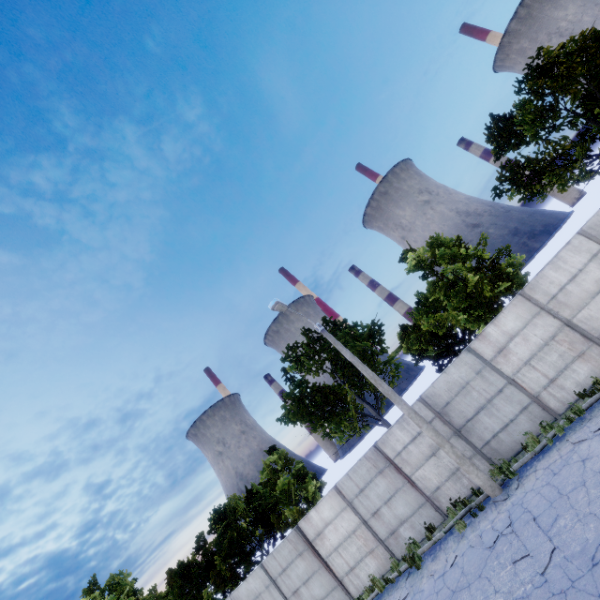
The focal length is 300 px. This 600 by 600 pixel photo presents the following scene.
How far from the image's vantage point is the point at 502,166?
1599 cm

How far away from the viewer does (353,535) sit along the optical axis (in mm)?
13422

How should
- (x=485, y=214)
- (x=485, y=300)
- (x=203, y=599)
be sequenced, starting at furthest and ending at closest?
(x=485, y=214)
(x=203, y=599)
(x=485, y=300)

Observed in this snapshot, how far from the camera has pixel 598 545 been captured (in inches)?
243

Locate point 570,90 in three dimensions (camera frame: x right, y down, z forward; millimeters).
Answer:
(11678, -9047, 12953)

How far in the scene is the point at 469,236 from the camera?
77.2 meters

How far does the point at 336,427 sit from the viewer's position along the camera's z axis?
1788cm

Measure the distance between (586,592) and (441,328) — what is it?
12.1 meters

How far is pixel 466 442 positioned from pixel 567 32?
116 metres

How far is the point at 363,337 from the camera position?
17.2m

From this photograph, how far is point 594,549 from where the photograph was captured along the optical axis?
20.2ft

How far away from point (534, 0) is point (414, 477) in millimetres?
121935

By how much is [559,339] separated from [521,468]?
189 inches

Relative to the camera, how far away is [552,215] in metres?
71.1

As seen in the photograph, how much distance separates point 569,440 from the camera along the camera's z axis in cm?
929

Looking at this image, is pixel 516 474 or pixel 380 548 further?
pixel 380 548

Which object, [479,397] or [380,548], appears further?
[380,548]

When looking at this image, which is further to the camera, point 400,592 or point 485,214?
point 485,214

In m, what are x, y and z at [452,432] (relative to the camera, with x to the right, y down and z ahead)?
(6.19, 5.39, 12.20)

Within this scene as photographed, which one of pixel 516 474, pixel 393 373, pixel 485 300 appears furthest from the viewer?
pixel 393 373

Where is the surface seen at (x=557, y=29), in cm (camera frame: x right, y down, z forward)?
(6675, -7015, 7781)

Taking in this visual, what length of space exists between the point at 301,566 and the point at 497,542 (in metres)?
9.66

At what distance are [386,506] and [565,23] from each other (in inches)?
4725
